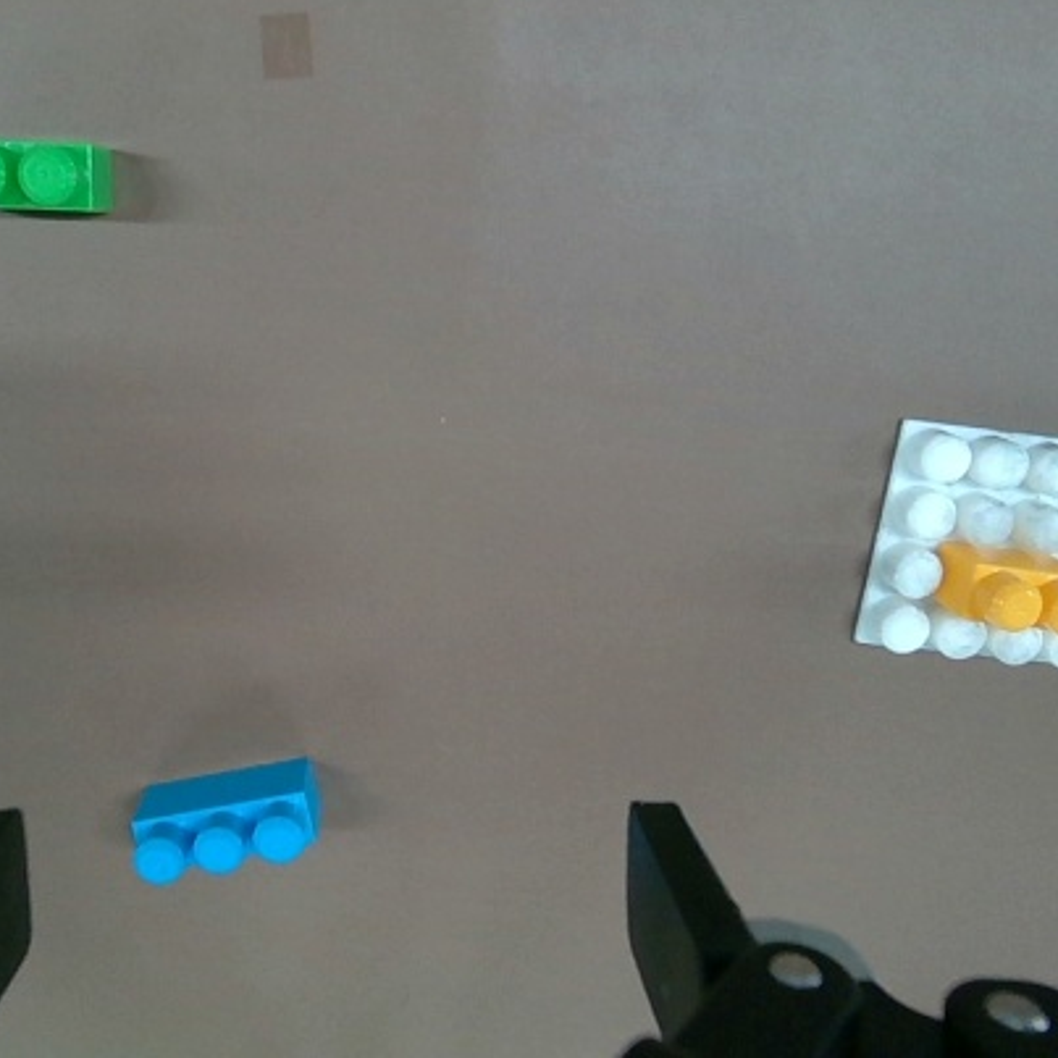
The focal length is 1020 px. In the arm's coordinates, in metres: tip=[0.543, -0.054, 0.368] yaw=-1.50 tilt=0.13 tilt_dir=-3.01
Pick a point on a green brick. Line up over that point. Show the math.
Green brick: pixel (30, 177)
Spot straight below the gripper: (370, 400)
Error right in the image ~ -0.147 m
Error up in the image ~ 0.115 m
Image right, in the arm's axes = (cos(yaw), sin(yaw)) = (cos(-1.50), sin(-1.50)) = (0.071, -0.997)
Image up, in the arm's axes = (-sin(yaw), cos(yaw)) = (0.997, 0.071)
Move = error right * image right + error up * image up = -0.147 * (0.071, -0.997) + 0.115 * (0.997, 0.071) = (0.104, 0.155) m
Goal = tip + move = (0.543, -0.054) + (0.104, 0.155) = (0.647, 0.101) m
Distance to move = sqrt(0.104**2 + 0.155**2) = 0.187 m
Lined up before the move (within 0.02 m)? 0.187 >= 0.02, so no
